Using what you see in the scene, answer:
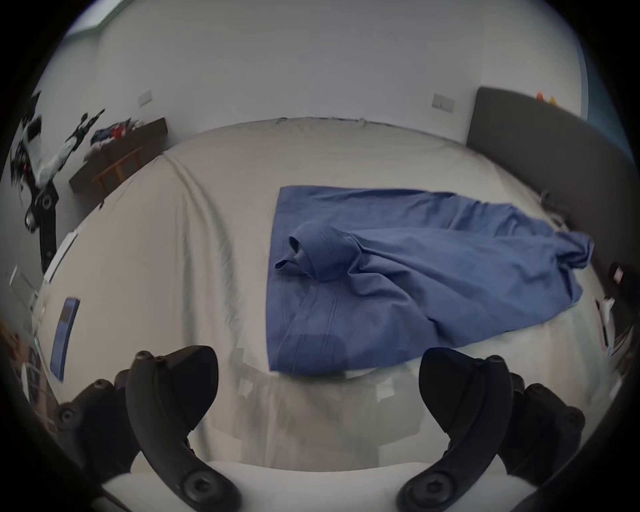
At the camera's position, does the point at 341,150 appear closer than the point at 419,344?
No

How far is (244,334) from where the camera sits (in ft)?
0.479

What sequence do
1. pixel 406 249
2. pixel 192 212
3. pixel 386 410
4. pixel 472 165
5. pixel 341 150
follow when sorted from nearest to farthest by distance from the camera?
pixel 386 410, pixel 406 249, pixel 192 212, pixel 341 150, pixel 472 165

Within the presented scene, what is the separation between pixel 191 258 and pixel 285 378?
182mm

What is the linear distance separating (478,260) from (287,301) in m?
0.229

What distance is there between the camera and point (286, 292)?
17.5cm

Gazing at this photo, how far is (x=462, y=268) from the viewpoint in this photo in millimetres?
171

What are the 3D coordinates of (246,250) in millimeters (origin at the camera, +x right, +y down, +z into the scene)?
(-87, -7, 214)

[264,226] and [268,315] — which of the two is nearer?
[268,315]

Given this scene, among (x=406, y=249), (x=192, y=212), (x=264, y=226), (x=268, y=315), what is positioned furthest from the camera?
(x=192, y=212)

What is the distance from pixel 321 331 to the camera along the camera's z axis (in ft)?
0.457

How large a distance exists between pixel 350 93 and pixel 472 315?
1.291 metres

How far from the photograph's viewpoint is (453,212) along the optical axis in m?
0.256

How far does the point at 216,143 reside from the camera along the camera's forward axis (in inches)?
25.31

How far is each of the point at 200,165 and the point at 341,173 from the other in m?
0.420

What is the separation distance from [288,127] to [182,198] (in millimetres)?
661

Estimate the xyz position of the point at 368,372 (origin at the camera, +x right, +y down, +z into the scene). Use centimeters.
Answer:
(3.6, 8.7, 12.3)

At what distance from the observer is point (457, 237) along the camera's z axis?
0.693 ft

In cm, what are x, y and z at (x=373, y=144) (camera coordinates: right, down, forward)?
(18.0, -37.6, 55.3)

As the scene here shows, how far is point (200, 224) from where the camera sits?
25.1 centimetres

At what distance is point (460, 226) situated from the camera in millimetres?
235

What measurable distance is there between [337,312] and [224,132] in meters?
1.148
